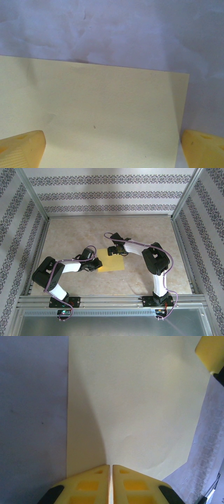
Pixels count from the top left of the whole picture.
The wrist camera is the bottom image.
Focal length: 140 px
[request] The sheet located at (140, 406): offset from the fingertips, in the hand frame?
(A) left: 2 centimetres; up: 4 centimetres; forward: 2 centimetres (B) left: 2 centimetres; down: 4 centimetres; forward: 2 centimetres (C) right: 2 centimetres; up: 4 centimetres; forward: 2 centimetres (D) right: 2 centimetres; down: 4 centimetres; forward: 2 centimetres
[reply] (C) right: 2 centimetres; up: 4 centimetres; forward: 2 centimetres
